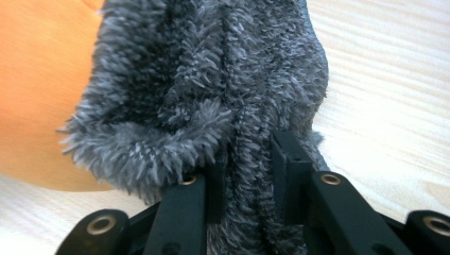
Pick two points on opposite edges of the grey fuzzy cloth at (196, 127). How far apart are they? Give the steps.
Actual size: about 10.7 cm
Opposite edges: (65, 127), (311, 127)
Apparent size = 311 - 65 = 246 px
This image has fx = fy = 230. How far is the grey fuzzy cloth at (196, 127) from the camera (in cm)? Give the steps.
Distance = focal length * actual size / apparent size = 230 * 10.7 / 246 = 10.0 cm
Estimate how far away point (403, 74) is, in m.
0.184
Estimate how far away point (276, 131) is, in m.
0.095
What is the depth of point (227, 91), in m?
0.096
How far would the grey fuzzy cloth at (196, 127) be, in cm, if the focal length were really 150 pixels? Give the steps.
Distance = focal length * actual size / apparent size = 150 * 10.7 / 246 = 6.5 cm
